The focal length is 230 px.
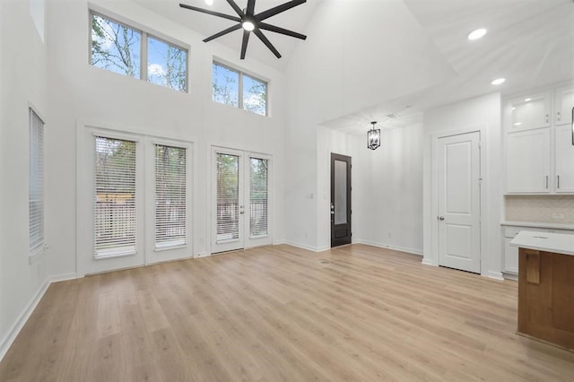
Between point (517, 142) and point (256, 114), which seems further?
point (256, 114)

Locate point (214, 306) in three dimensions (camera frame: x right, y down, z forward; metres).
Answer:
(-0.89, 1.42, 2.81)

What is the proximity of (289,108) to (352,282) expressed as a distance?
491 centimetres

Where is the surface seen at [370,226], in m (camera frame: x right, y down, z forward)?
(2.37, 1.00, 6.46)

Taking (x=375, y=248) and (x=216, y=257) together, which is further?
(x=375, y=248)

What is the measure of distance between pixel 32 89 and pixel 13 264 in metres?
2.22

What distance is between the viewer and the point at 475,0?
6.70ft

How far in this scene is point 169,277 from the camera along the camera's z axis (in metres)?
3.79

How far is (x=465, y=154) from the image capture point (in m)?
4.07

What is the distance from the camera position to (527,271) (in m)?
2.24

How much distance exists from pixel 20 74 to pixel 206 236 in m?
3.67

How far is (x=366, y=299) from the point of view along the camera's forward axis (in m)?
3.00

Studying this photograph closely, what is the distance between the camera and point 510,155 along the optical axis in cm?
386

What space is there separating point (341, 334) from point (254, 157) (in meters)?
4.69

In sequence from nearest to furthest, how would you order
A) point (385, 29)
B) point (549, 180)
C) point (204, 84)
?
point (549, 180), point (385, 29), point (204, 84)

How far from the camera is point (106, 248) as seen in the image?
3.99 metres

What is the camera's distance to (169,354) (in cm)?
195

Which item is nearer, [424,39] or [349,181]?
[424,39]

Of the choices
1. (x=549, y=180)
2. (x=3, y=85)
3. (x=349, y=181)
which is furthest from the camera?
(x=349, y=181)

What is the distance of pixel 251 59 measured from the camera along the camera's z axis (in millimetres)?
6070

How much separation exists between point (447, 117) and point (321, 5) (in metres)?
3.99

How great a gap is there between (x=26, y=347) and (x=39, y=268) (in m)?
1.62

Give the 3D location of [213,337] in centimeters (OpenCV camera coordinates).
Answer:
(-71, 140, 219)
